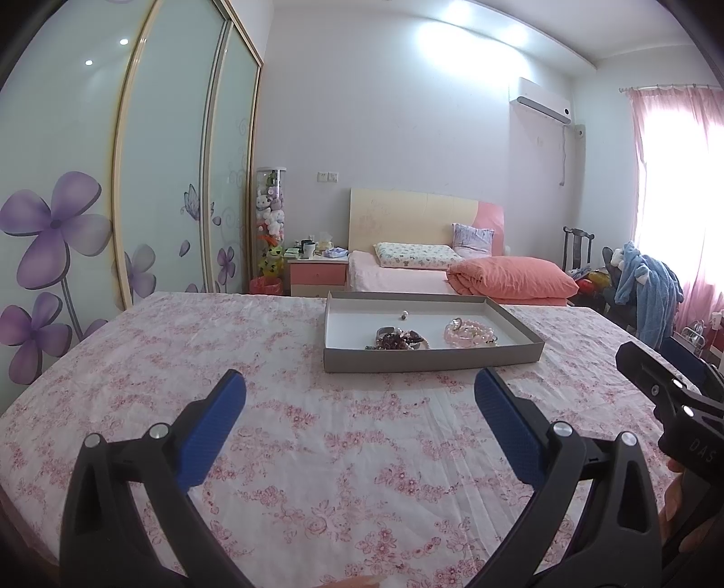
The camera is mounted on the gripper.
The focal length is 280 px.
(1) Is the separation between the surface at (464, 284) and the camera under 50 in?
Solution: No
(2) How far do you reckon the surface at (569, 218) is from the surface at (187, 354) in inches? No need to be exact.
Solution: 142 in
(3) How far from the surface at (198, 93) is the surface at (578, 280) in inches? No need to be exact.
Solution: 122 in
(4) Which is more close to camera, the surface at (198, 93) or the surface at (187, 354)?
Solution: The surface at (187, 354)
